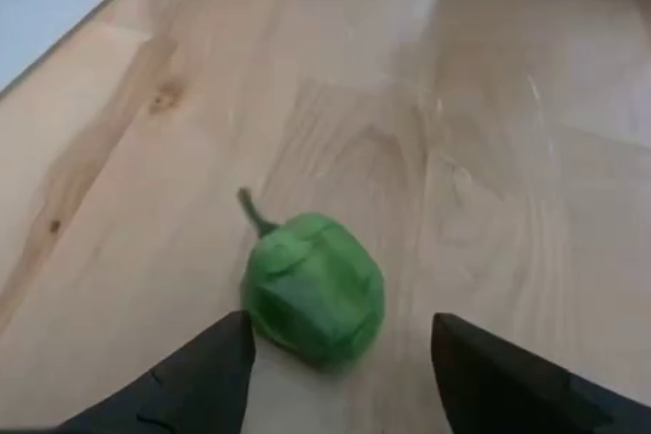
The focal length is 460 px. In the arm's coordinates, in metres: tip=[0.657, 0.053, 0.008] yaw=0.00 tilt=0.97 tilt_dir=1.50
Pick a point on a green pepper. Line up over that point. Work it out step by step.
Green pepper: pixel (314, 287)
Spot straight below the gripper: (344, 335)
Error right in the picture ~ -0.007 m
Error up in the picture ~ 0.007 m
Picture right, in the arm's axes = (cos(yaw), sin(yaw)) = (cos(0.00), sin(0.00)) = (1.000, 0.000)
Picture up, in the arm's axes = (-sin(yaw), cos(yaw)) = (0.000, 1.000)
Move = error right * picture right + error up * picture up = -0.007 * (1.000, 0.000) + 0.007 * (0.000, 1.000) = (-0.007, 0.007) m
Target = tip + move = (0.657, 0.053) + (-0.007, 0.007) = (0.650, 0.060) m
Length of the move = sqrt((-0.007)**2 + 0.007**2) = 0.010 m
Lined up before the move (within 0.02 m)? 0.010 < 0.02, so yes
